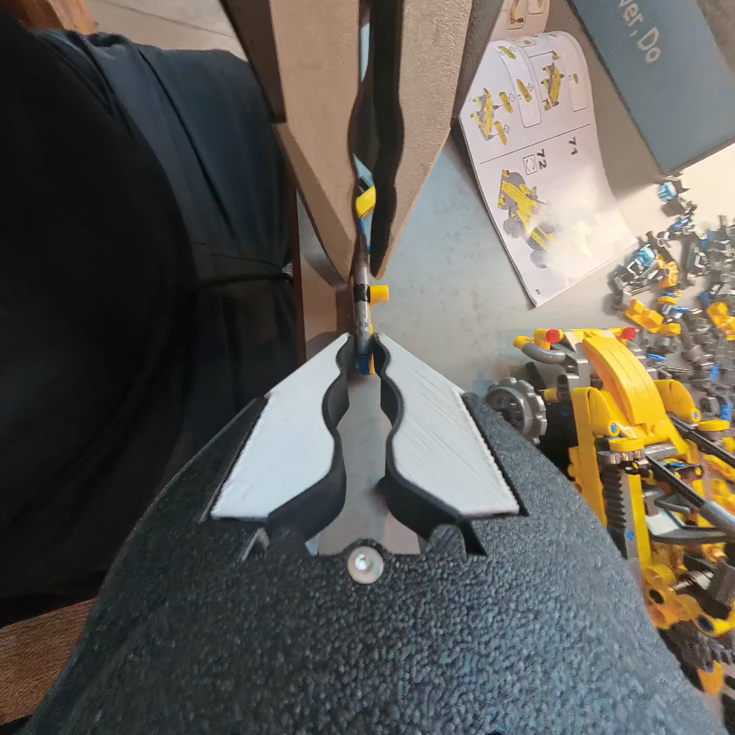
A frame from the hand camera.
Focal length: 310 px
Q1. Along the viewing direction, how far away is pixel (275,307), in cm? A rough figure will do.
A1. 26 centimetres.

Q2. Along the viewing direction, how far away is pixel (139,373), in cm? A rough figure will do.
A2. 18 centimetres.

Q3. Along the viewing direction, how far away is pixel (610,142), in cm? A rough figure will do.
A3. 26 centimetres.

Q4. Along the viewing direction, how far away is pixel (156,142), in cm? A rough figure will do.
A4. 22 centimetres.

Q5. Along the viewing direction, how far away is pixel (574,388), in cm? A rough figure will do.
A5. 16 centimetres.

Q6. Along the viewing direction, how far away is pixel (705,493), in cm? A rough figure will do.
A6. 16 centimetres.

